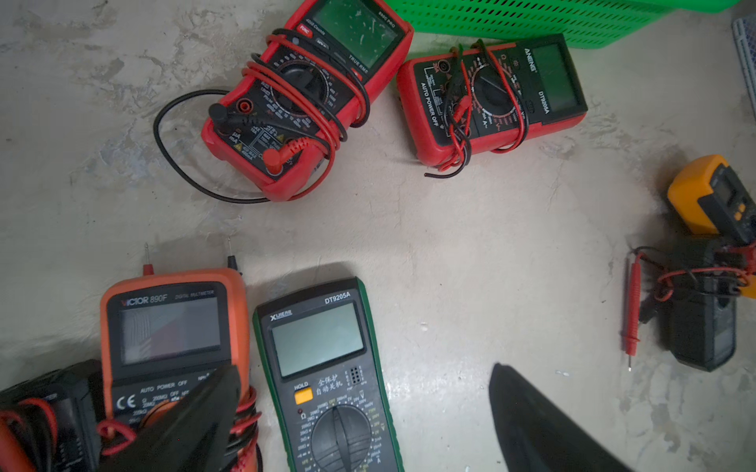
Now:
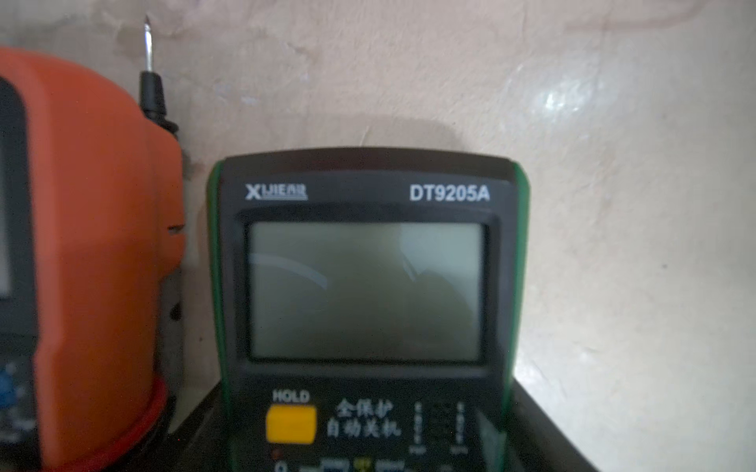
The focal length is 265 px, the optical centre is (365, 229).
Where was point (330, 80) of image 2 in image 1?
[300, 241]
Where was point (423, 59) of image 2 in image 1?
[334, 227]
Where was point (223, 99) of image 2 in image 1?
[257, 256]
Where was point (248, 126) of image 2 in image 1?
[269, 264]
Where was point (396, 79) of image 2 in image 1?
[325, 236]
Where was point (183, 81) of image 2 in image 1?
[238, 252]
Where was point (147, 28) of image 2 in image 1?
[220, 234]
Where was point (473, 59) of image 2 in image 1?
[352, 223]
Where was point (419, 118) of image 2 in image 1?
[336, 248]
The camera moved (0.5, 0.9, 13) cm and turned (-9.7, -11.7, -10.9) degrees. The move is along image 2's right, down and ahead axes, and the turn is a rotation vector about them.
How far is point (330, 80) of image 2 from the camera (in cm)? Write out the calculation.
Match in image 1: (300, 241)
Lens distortion: small, but non-square pixels can throw off triangulation
Estimated depth ≈ 7.9 cm
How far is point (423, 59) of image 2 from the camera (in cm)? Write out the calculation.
Match in image 1: (334, 227)
Lens distortion: small, but non-square pixels can throw off triangulation
Estimated depth ≈ 7.8 cm
